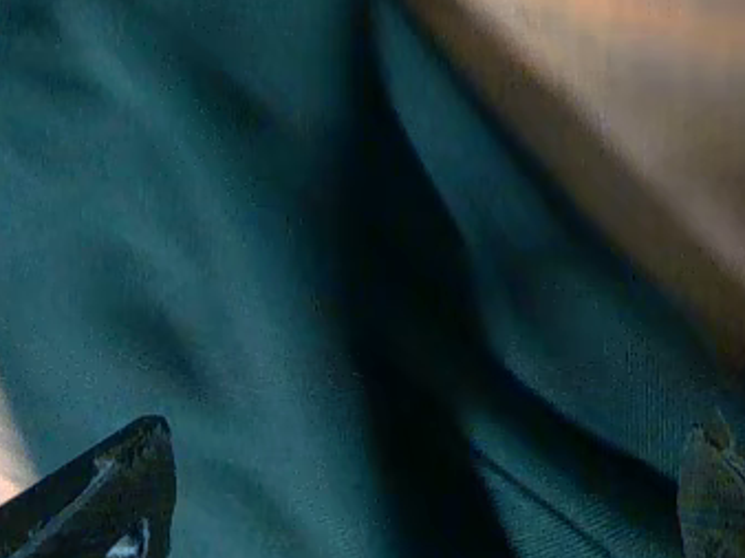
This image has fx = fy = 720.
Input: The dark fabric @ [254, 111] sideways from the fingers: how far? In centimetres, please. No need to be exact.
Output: Left: 5 cm
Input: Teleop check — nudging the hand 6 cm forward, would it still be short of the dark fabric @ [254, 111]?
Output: Yes
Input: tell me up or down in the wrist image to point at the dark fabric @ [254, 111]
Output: Up
